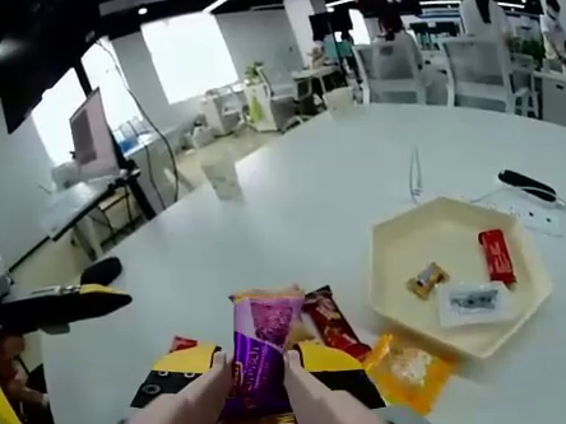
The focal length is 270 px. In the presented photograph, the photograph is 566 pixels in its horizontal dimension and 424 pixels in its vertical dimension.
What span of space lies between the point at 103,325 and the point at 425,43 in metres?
7.305

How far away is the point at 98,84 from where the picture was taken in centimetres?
333.3

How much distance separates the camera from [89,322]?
317 mm

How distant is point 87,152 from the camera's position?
655 mm

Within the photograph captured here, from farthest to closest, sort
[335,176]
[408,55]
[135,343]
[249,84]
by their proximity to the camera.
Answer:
[249,84], [408,55], [335,176], [135,343]

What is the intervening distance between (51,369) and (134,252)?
285 millimetres

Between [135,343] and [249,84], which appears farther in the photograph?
[249,84]

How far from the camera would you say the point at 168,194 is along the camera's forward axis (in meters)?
2.161

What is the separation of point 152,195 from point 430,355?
2214 millimetres

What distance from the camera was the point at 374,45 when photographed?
1505 mm

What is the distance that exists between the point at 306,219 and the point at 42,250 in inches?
173.86

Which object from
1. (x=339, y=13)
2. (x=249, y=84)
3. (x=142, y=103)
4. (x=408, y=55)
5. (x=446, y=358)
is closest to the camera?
(x=446, y=358)

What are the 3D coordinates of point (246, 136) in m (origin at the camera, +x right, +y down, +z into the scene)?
(-0.554, -1.180, 4.080)

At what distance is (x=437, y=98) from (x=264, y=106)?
2.554 meters

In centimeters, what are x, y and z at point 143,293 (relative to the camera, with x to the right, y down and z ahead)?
(-20.9, 12.4, 35.5)

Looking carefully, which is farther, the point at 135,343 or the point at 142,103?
the point at 142,103

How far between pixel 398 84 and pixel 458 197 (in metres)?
1.631

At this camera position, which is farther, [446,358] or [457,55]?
[457,55]

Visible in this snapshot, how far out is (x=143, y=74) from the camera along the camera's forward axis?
385.5cm

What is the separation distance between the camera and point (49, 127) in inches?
108.61

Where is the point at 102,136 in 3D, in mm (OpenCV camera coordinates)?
(-472, -206, 579)

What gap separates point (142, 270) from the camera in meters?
0.408

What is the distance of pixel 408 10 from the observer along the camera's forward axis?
1.852 metres
